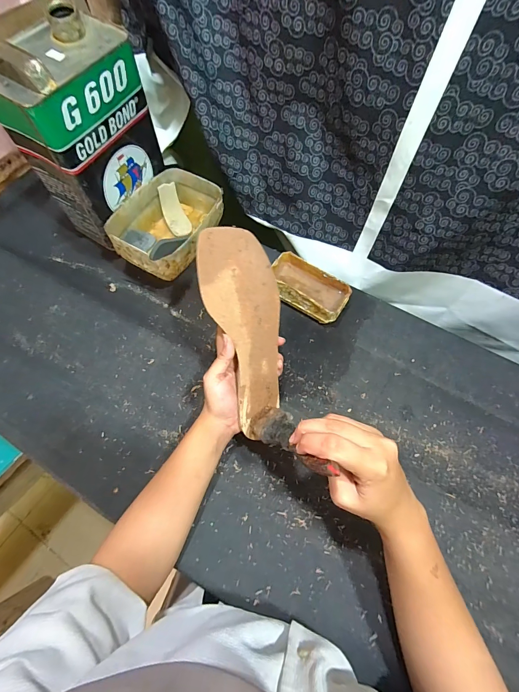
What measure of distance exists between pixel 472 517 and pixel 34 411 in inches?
22.72

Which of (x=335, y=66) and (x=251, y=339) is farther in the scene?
(x=335, y=66)

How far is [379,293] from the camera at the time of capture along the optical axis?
67.0 cm

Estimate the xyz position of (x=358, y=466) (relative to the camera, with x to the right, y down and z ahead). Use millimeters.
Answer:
(72, 87, 230)

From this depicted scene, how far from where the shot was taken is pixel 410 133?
0.431 metres

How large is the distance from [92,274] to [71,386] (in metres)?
0.226

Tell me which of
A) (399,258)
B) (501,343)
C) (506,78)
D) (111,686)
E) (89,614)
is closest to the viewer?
(111,686)

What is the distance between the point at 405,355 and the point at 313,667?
0.381m

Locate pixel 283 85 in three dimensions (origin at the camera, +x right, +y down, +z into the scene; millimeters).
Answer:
(37, -399, 488)

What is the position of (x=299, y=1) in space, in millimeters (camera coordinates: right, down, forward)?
(51, -433, 399)

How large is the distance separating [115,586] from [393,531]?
9.91 inches

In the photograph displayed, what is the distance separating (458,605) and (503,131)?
1.718ft

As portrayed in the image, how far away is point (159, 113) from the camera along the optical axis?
62.1 centimetres

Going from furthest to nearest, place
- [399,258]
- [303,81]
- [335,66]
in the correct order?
[399,258], [303,81], [335,66]

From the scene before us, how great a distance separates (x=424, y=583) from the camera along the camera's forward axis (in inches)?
10.28

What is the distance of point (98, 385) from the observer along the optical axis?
44.7 centimetres

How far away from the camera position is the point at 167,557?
332mm

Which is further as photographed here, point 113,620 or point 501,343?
point 501,343

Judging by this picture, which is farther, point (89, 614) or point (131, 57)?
point (131, 57)

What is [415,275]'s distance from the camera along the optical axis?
618 mm

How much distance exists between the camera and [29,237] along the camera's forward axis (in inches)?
21.94

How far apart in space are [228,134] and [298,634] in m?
0.683

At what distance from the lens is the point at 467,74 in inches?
14.48
